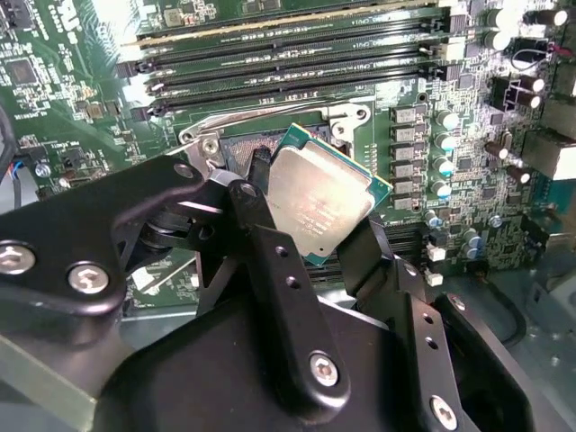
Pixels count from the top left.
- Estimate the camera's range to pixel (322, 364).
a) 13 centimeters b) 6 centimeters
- b) 6 centimeters
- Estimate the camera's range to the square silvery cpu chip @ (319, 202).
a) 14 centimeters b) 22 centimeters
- a) 14 centimeters
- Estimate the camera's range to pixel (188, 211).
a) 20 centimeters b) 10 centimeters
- b) 10 centimeters
